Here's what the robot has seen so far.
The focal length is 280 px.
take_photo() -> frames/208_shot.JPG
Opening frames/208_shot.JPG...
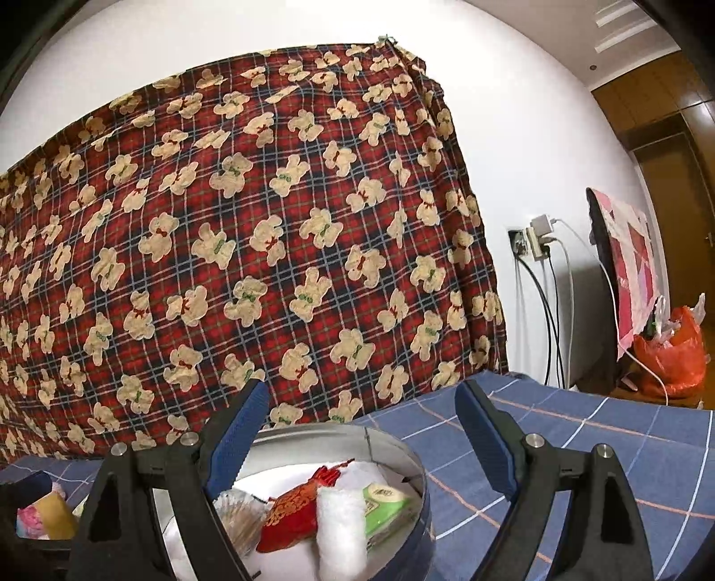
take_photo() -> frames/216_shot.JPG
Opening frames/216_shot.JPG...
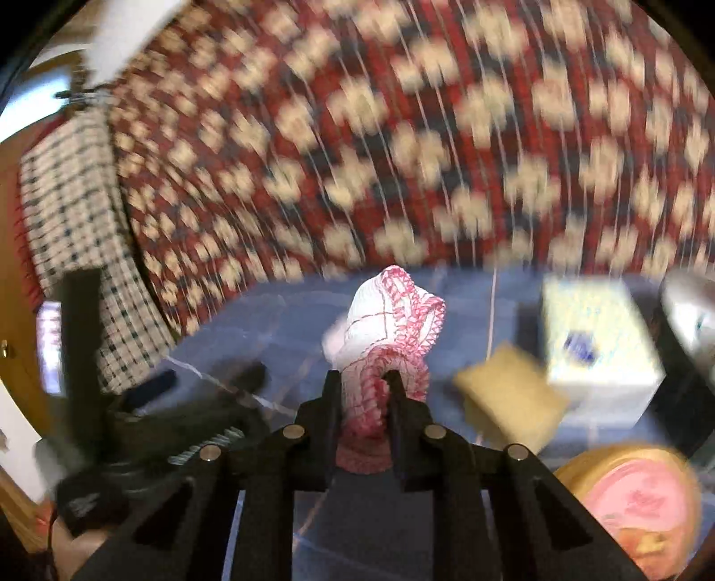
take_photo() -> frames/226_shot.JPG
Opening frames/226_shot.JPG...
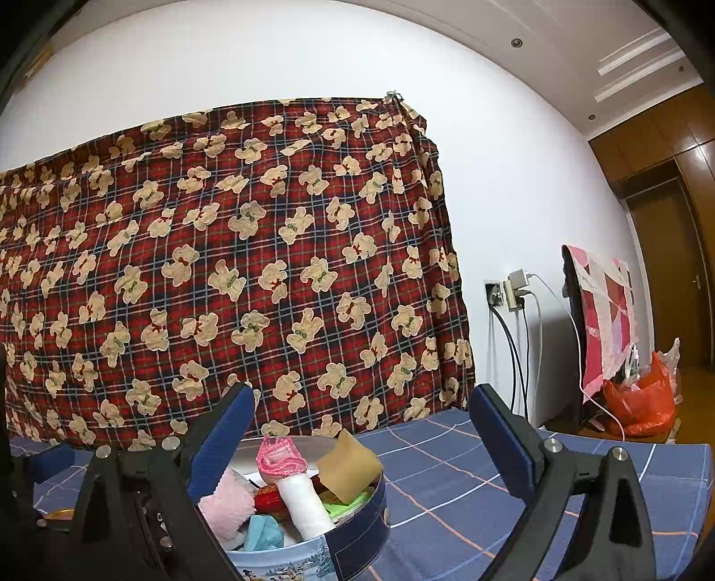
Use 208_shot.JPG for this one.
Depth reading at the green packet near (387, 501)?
186 millimeters
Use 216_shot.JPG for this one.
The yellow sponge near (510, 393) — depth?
127 millimeters
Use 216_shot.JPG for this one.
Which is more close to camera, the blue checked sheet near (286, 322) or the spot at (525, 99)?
the spot at (525, 99)
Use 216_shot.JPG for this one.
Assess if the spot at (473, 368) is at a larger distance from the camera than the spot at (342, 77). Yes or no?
no
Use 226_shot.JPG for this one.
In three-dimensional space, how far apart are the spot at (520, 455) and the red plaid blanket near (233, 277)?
507 millimeters
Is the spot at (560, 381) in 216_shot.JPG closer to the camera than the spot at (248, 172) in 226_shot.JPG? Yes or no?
yes
